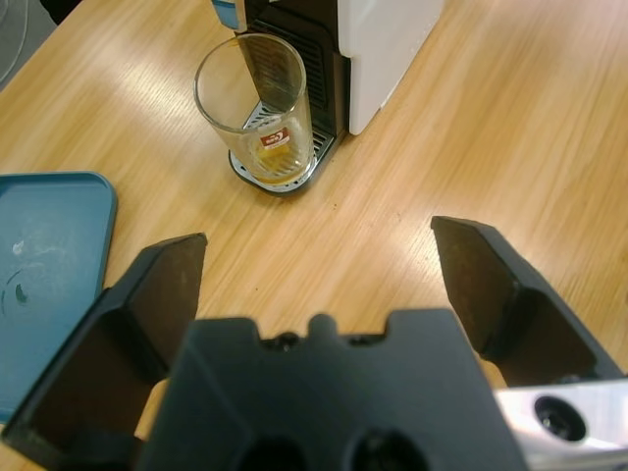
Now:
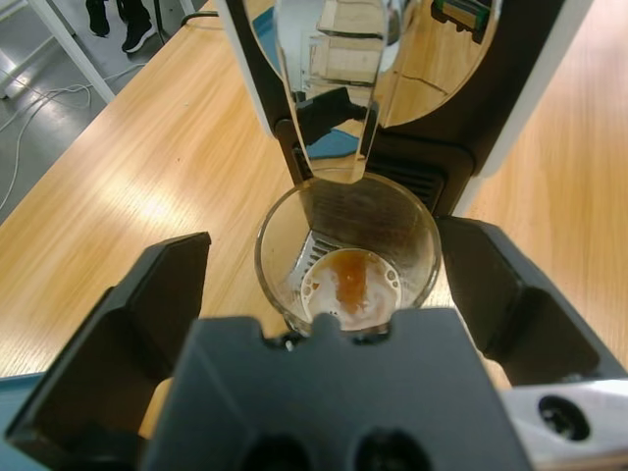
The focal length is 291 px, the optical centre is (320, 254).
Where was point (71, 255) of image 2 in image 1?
[71, 107]
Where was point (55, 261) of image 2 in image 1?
[59, 110]
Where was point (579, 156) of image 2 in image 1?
[497, 77]
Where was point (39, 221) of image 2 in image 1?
[45, 77]
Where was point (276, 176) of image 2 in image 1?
hidden
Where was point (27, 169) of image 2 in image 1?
[26, 44]
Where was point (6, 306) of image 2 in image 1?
[21, 142]
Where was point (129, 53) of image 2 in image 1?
out of view
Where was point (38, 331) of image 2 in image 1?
[47, 161]
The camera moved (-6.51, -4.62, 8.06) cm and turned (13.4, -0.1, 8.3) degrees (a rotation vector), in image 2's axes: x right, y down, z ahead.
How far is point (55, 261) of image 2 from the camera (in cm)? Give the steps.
Match in image 1: (59, 110)
Lens distortion: too large to triangulate
Depth ≈ 26.2 cm
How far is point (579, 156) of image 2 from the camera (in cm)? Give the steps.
Match in image 1: (497, 77)
Lens distortion: small
With the camera's turn undone = (497, 77) rotated by (-13.4, 0.1, -8.3) degrees = (458, 139)
Disparity in x = 458 - 579 = -121 px
Pixels from centre = 458 - 320 = 138 px
Depth = (focal length * move right - pixels from centre * move ahead) / disparity = (291 * (-6.51) - 138 * 8.06) / (-121) = (-1894.41 - 1112.28) / (-121) = -3006.69 / (-121) = 24.8 cm
